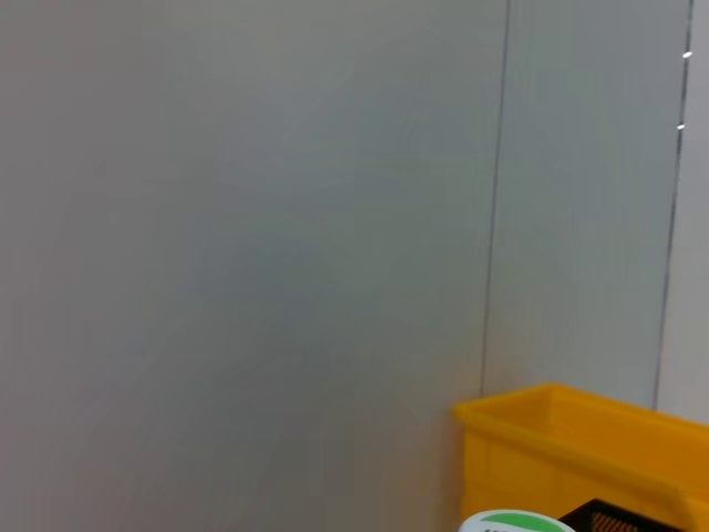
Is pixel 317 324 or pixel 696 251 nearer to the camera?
pixel 317 324

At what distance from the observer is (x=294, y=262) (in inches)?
17.79

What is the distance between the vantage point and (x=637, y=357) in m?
0.833

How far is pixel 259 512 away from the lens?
46.0cm

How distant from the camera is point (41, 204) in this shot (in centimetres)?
34.6

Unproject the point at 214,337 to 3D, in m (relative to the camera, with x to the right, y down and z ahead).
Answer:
(-0.082, 0.043, 0.421)

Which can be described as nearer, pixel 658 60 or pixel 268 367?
pixel 268 367

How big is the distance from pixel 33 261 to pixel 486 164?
0.367 m

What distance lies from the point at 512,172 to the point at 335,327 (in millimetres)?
231

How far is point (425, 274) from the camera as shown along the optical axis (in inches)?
21.13

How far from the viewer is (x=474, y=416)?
0.541 metres

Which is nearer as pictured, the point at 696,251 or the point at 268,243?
the point at 268,243

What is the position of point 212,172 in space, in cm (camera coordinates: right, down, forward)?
(-8.1, -5.8, 40.6)

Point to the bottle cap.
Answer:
(515, 522)

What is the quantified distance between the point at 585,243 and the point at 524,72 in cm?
20.4

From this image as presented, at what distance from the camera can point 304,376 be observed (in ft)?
1.539

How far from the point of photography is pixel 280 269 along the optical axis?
17.56 inches

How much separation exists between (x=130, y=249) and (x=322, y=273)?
0.453 ft
